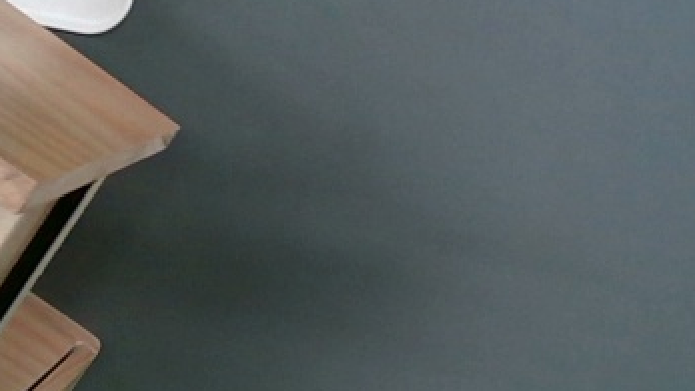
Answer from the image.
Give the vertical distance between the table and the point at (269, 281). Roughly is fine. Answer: Its height is 0 in.
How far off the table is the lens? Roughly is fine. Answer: It's 22 in up.
